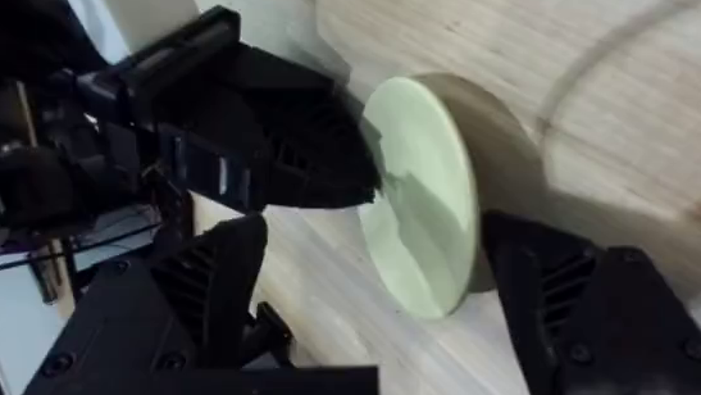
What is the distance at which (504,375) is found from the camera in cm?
24.6

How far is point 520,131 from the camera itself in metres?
0.195

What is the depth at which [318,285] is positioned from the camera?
1.173ft

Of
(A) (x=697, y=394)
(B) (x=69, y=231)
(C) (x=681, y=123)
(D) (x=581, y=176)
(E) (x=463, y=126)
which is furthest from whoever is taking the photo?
(B) (x=69, y=231)

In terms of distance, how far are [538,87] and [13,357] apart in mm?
2456

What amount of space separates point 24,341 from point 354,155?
2.351 metres

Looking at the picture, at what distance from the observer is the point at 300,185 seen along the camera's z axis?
8.86 inches

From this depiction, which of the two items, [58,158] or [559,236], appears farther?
[58,158]

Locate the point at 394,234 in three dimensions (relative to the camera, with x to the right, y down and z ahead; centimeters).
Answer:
(2.3, 1.9, 24.3)

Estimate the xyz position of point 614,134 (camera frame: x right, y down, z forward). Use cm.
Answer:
(9.7, -2.3, 16.7)

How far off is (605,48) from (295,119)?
0.148m

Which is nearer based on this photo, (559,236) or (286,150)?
(559,236)

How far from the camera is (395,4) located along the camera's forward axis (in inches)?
8.75

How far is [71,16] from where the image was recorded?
0.776 ft

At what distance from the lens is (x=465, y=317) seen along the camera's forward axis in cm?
25.4

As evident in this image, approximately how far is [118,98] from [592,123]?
19.3cm

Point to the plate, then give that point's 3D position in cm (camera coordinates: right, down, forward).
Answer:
(423, 199), at (3.3, 0.1, 21.0)

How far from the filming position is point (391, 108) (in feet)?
0.732
